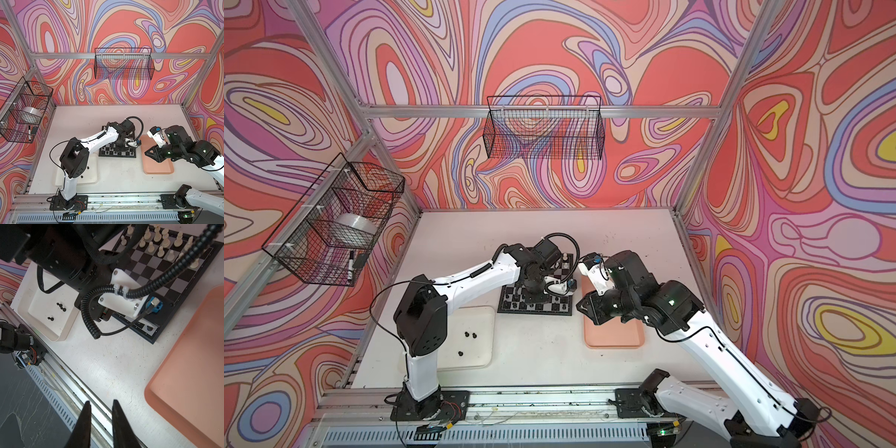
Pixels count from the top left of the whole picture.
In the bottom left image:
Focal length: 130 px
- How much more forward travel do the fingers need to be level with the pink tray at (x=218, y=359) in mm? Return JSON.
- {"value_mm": 144}
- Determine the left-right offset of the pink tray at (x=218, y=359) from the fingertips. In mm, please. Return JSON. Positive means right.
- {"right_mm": 244}
